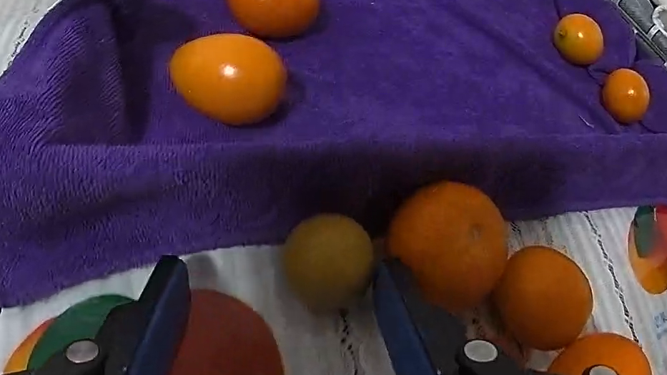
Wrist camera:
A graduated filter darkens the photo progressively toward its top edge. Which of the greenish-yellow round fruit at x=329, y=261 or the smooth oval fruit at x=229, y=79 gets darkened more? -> the smooth oval fruit
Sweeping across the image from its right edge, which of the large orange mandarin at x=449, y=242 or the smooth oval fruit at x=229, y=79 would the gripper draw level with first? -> the large orange mandarin
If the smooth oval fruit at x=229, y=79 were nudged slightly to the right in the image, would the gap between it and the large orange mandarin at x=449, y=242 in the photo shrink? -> yes
